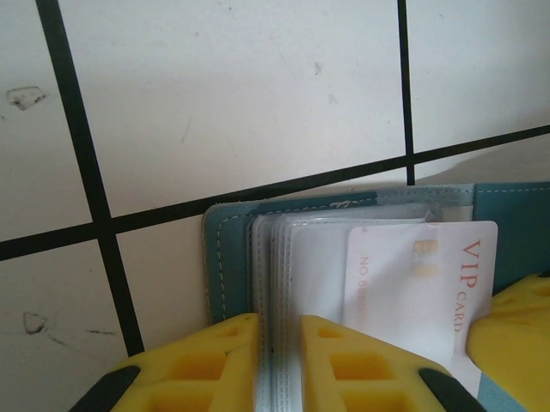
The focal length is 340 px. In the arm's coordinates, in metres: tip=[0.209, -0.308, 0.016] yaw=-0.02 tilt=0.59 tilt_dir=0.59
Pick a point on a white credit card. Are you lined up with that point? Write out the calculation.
White credit card: at (418, 279)
Where the gripper would land: (278, 331)
Gap right in the image: about 0.046 m
Gap up in the image: about 0.010 m
Image right, in the arm's axes = (cos(yaw), sin(yaw)) = (cos(-0.02), sin(-0.02)) = (1.000, -0.020)
Image up, in the arm's axes = (-sin(yaw), cos(yaw)) = (0.020, 1.000)
Move = gap right * image right + gap up * image up = 0.046 * (1.000, -0.020) + 0.010 * (0.020, 1.000) = (0.046, 0.009) m
New position = tip + move = (0.209, -0.308) + (0.046, 0.009) = (0.255, -0.299) m
Length of the move = sqrt(0.046^2 + 0.009^2) = 0.047 m
Lined up (within 0.02 m)? 0.047 >= 0.02, so no
